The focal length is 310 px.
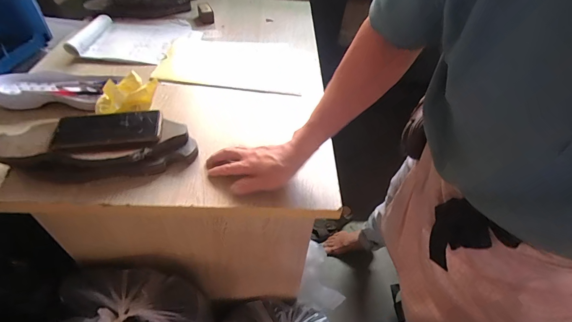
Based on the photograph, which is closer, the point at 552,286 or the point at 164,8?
the point at 552,286

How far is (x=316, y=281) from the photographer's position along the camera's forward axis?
2.815 ft

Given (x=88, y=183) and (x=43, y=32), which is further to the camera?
(x=43, y=32)

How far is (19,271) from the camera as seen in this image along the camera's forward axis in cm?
77.8

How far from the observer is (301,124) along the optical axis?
3.573ft

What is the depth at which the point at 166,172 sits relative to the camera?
1.747 feet

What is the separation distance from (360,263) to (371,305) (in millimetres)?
149

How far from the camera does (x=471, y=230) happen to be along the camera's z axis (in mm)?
398

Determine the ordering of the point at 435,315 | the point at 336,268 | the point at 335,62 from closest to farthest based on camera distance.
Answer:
1. the point at 435,315
2. the point at 336,268
3. the point at 335,62

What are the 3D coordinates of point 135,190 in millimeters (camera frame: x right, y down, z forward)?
(-240, 48, 498)

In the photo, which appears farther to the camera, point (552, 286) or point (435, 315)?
point (435, 315)

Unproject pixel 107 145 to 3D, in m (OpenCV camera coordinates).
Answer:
(-0.285, -0.025, 0.500)

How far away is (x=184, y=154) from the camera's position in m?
0.540

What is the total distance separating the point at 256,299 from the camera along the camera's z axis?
2.802ft

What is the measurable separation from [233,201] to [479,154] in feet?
1.121

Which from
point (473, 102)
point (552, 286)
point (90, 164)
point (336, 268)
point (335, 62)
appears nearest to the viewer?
point (473, 102)

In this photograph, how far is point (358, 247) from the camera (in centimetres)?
121.7

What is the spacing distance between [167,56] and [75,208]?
0.440 m

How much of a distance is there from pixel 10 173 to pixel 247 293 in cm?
57.8

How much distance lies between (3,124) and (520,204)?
83.3 centimetres

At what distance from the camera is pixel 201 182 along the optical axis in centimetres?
52.4

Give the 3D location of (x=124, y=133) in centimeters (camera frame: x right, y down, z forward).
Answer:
(-26.5, -4.5, 51.6)

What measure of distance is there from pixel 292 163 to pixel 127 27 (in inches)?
27.77
